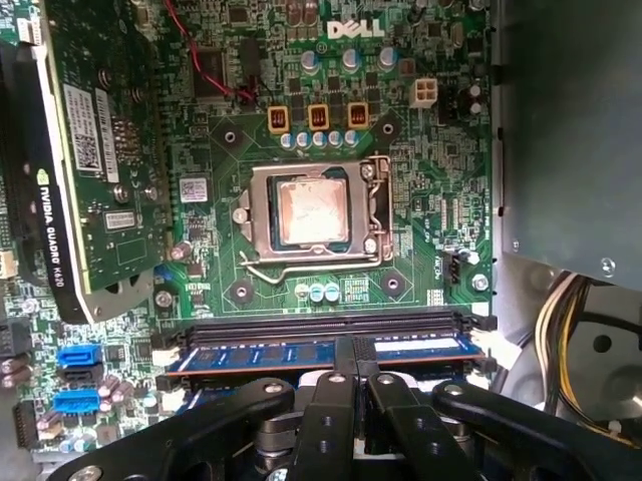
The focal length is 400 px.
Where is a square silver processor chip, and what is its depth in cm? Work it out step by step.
Pixel: (313, 204)
Opposite edges: (279, 212), (346, 209)
Span in the image = √((346 - 279)² + (212 - 209)²) = 67 px
Real span ≈ 3.2 cm
Distance = focal length × real span / span in the image = 400 × 3.2 / 67 = 19.1 cm
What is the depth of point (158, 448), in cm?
8.4
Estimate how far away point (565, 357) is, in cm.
20.4
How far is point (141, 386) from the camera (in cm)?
20.2
